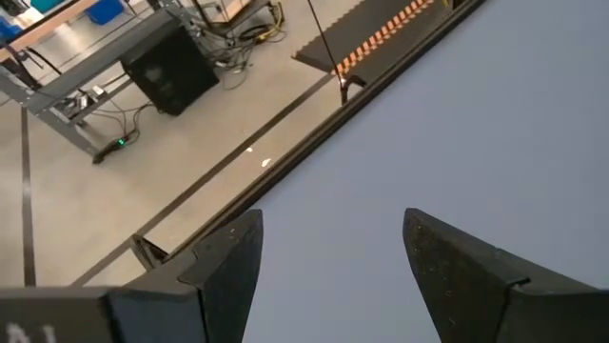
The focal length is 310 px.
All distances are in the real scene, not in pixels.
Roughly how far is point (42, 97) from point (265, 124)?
1.491 metres

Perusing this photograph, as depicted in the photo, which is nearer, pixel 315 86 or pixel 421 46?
pixel 421 46

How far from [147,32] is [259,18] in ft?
3.419

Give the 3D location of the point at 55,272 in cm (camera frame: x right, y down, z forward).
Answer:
(-143.1, 55.9, 173.6)

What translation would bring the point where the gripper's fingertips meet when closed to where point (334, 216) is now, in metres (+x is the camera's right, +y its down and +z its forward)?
(0.027, 0.038, 0.308)

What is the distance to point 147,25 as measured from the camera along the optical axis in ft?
6.894

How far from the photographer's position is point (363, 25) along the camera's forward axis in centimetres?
211.0

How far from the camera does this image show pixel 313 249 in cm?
39.8

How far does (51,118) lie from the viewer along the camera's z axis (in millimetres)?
2091

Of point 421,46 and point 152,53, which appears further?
point 152,53

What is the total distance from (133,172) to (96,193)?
0.938ft

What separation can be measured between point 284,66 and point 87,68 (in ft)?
4.304

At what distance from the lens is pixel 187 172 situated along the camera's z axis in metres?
1.875

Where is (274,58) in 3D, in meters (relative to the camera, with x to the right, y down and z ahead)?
(-0.243, -0.868, 2.306)

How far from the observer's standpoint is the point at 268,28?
2.564 m

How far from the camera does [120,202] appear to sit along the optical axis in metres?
1.915

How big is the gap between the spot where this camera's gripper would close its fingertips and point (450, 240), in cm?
4.0

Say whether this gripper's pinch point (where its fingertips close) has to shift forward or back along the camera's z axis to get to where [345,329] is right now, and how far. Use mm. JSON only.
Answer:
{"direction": "forward", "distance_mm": 221}

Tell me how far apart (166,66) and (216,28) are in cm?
77.1

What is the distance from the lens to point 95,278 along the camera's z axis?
161.6cm

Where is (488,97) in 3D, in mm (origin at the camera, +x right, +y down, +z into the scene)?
(270, -114, 454)

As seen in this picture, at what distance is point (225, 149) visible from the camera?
1.894m

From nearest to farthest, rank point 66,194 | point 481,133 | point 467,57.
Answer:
point 481,133 → point 467,57 → point 66,194

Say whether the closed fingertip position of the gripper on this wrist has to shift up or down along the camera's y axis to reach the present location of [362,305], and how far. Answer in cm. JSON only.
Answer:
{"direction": "down", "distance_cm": 12.6}

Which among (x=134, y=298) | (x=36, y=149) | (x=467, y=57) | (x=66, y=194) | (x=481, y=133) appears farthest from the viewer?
(x=36, y=149)

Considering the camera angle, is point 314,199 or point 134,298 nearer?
point 134,298

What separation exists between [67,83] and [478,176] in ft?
8.243
